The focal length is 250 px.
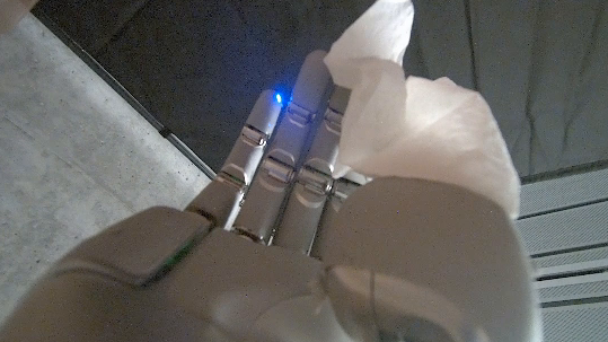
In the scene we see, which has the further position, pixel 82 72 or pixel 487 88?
pixel 82 72

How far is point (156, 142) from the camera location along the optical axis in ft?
2.54

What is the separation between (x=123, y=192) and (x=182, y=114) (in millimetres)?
246

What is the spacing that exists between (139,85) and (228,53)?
0.894 feet

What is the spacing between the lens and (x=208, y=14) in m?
0.53

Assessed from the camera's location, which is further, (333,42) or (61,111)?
(61,111)

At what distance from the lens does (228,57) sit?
0.58 metres

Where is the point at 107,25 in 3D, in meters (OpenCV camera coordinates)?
(-0.429, -0.292, 0.573)

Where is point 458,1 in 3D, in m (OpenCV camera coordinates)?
(0.271, -0.272, 0.454)

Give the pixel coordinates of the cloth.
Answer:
[426,123]

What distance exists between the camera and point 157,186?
29.54 inches

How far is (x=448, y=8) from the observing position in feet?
1.52

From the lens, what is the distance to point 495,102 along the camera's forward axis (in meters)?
0.55

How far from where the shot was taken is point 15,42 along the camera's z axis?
557 millimetres

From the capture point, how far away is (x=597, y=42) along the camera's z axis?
0.46m

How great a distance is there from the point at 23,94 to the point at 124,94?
0.18 m

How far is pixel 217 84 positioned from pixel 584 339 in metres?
1.65
